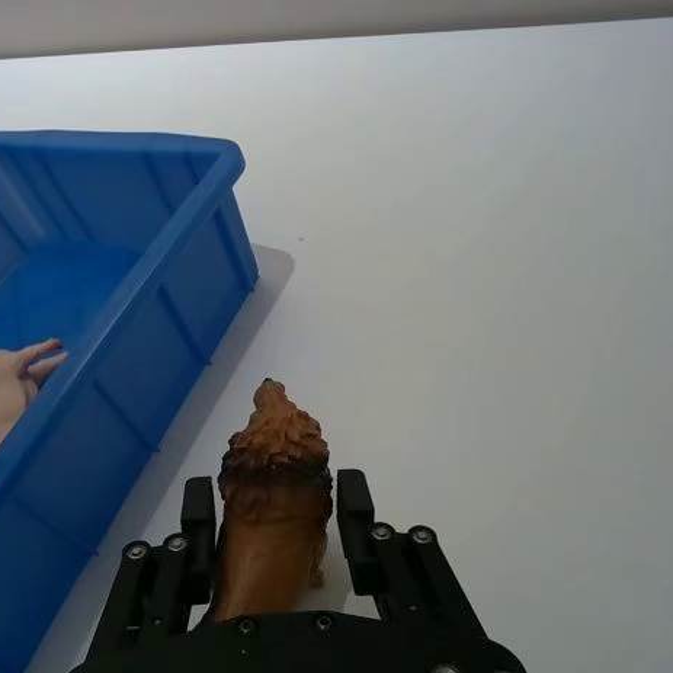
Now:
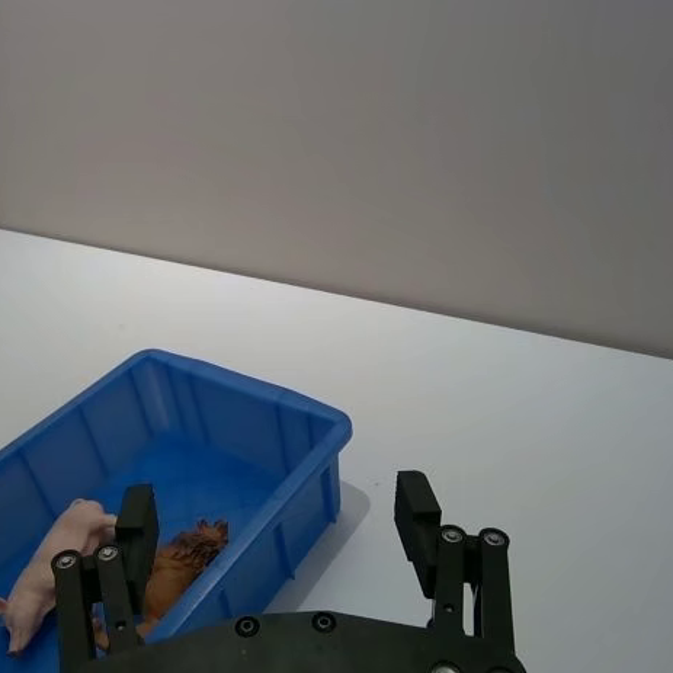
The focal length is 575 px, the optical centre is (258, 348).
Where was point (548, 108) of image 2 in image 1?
out of view
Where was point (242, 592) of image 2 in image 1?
[134, 386]
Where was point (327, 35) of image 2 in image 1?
out of view
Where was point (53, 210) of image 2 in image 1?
out of view
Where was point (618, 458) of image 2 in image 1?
[587, 144]
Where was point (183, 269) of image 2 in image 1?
[45, 61]
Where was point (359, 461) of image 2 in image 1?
[277, 219]
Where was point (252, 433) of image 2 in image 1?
[133, 209]
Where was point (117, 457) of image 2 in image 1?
out of view
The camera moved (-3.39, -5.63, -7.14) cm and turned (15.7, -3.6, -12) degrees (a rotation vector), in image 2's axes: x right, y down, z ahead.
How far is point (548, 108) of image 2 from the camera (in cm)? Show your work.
In image 1: out of view, so can't triangulate
Estimated depth ≈ 40.3 cm
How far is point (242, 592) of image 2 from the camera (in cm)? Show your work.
In image 1: (134, 386)
Lens distortion: small
With the camera's turn undone = (134, 386) rotated by (-15.7, 3.6, 12) degrees = (144, 524)
Shift in x = 144 - 242 = -98 px
Pixels from centre = 144 - 258 = -114 px
Depth = (focal length · move right - pixels from centre · move ahead) / shift = (575 · (-3.39) - (-114) · (-7.14)) / (-98) = (-1949.25 - 813.96) / (-98) = -2763.21 / (-98) = 28.2 cm
